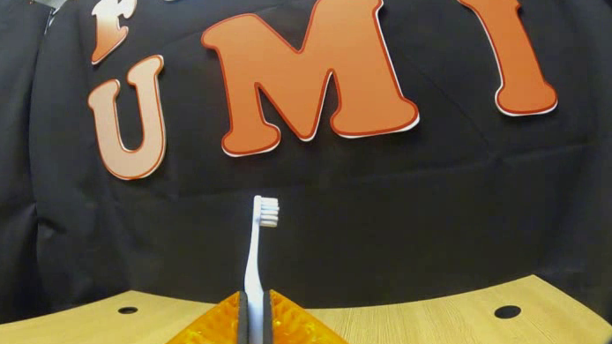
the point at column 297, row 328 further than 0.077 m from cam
yes
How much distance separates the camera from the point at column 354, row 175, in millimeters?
515 mm
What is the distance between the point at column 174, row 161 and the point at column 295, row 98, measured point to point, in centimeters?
33.0 cm
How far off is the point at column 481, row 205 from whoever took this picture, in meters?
0.464 m
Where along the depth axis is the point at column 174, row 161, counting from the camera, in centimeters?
60.8 cm
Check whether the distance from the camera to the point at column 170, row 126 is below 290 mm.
no
